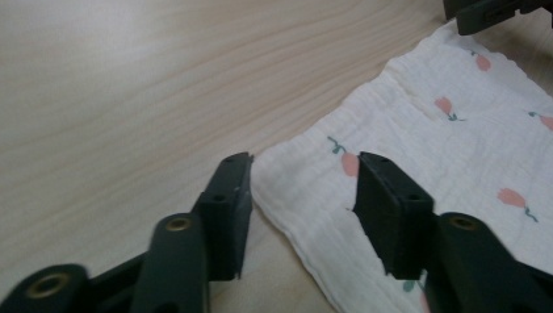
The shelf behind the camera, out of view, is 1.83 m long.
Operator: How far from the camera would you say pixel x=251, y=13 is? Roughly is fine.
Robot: About 0.21 m.
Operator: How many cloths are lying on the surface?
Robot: There is one cloth on the surface.
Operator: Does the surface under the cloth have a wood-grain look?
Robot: Yes, the surface has a light wood-grain look.
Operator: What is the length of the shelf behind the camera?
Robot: The shelf behind the camera is 1.83 m long.
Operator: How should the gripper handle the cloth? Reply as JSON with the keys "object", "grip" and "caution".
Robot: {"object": "cloth", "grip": "pinch an edge or corner gently between the fingers", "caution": "lift slowly so the thin fabric does not slip or bunch up"}
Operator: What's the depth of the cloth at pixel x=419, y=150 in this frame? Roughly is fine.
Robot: About 0.18 m.
